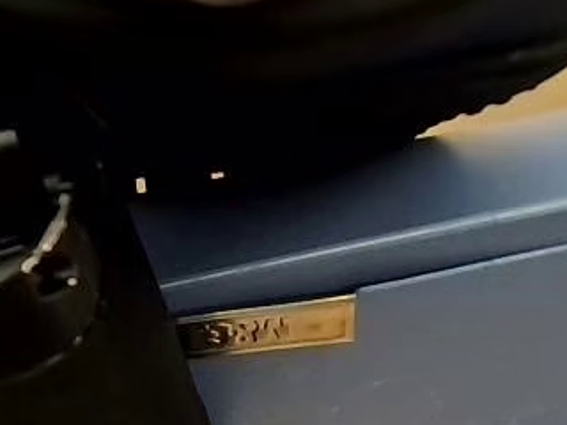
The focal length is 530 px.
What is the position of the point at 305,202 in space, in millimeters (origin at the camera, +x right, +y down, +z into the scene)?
(3, -1, 77)

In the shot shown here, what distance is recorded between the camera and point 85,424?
56mm

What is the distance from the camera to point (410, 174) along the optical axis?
3.06 inches

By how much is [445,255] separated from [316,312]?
0.017 m

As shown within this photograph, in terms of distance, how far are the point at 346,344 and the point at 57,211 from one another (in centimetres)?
4.3

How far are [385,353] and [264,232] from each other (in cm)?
2.5

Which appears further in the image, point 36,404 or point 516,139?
point 516,139

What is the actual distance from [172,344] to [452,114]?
4.5 cm

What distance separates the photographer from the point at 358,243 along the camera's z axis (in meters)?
0.069

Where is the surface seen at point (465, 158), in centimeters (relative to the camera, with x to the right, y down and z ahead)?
(2.4, -0.7, 7.9)

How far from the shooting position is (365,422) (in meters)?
0.083

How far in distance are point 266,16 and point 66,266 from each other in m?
0.031

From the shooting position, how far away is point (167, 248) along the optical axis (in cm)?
7.3

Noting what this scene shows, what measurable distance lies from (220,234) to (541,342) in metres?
0.047

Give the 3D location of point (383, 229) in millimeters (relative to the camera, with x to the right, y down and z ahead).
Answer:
(12, 2, 70)

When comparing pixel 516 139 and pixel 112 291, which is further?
pixel 516 139

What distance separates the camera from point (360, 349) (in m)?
0.076

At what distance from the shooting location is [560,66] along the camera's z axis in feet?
0.237

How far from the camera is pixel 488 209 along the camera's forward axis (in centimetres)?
6.9

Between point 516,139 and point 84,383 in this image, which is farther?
point 516,139

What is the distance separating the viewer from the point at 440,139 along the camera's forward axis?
3.30 inches
